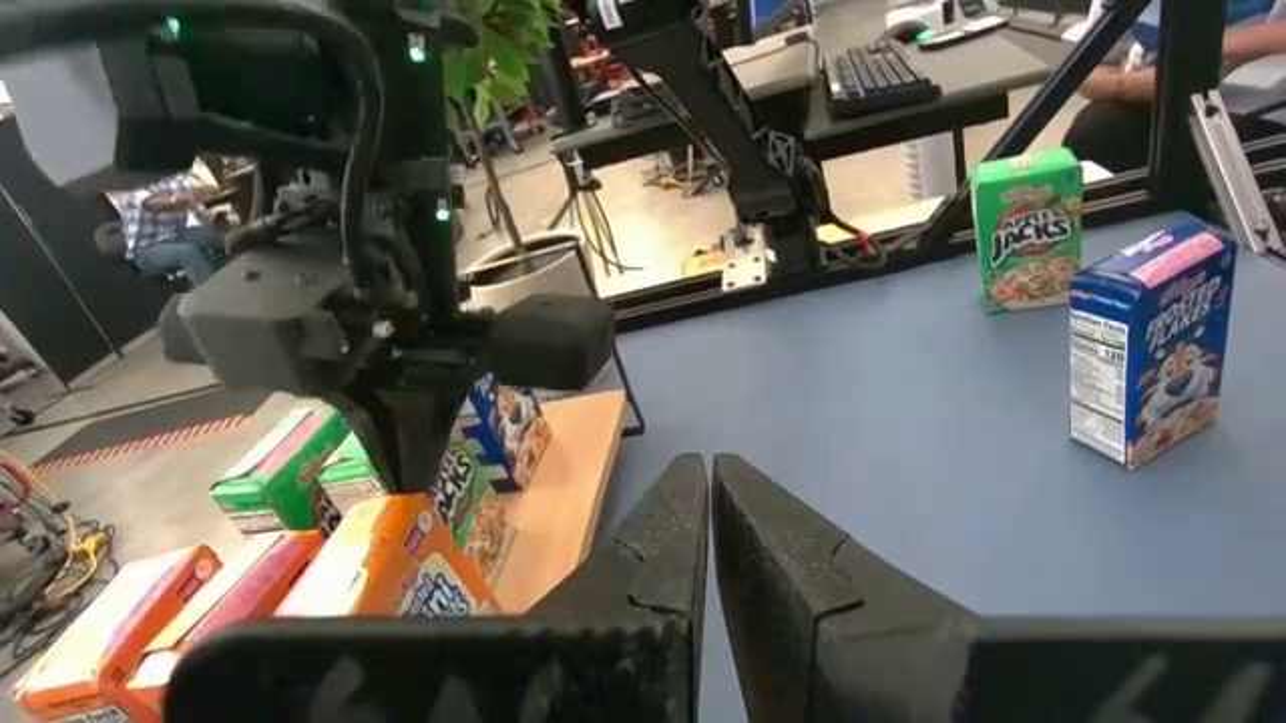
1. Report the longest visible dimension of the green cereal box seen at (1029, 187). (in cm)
12.6 centimetres.
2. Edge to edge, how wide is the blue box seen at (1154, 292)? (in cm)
8.3 centimetres.
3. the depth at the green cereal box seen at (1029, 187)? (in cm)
49.9 centimetres.
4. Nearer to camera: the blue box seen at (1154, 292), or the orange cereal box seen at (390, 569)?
The orange cereal box.
